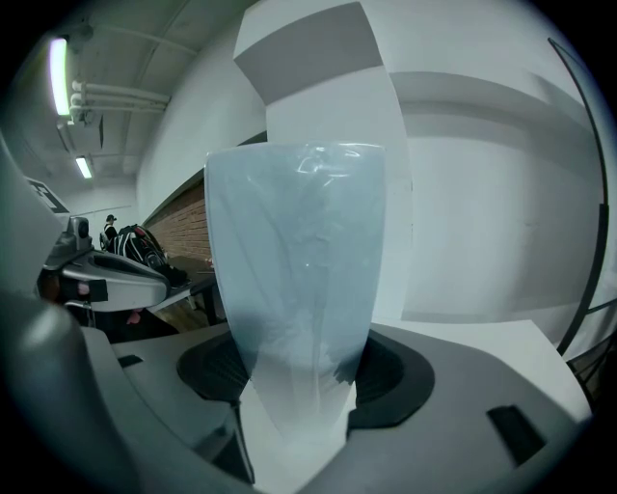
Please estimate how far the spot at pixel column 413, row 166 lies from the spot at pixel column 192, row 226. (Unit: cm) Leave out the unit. 165.7
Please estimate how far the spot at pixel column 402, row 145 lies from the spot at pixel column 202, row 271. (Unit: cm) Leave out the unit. 121.3
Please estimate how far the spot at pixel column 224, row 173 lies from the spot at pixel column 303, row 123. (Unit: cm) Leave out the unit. 46.7
